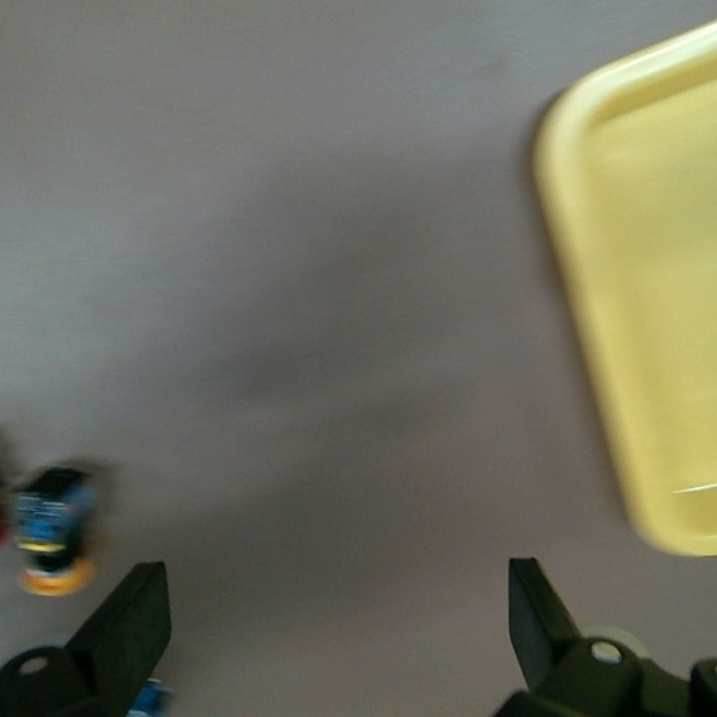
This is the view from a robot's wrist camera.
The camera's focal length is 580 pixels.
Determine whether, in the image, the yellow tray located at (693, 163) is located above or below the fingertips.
above
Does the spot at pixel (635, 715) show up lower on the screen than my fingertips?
yes
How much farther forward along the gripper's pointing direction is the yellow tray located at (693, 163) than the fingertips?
~12.7cm
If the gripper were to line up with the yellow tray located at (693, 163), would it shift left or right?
right
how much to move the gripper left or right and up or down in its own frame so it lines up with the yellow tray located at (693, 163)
right by 16.4cm and up by 14.1cm
